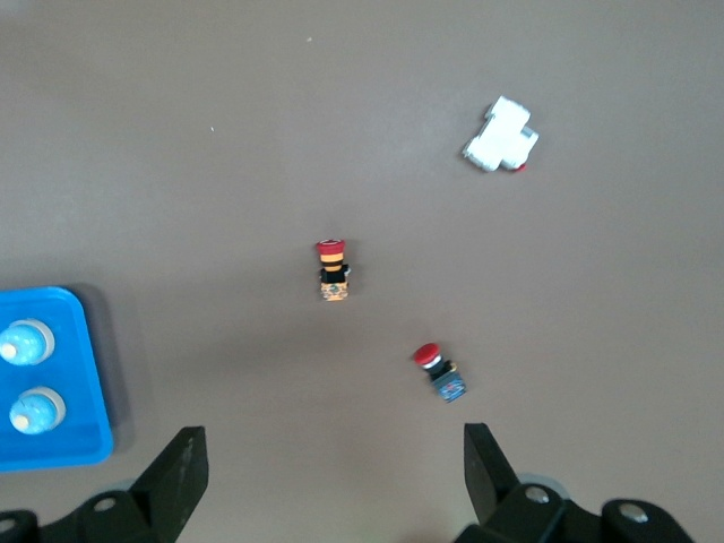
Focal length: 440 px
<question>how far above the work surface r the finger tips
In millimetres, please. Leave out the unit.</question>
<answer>437</answer>
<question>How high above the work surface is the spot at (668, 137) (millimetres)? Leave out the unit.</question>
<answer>0</answer>
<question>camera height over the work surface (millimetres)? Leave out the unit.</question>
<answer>586</answer>
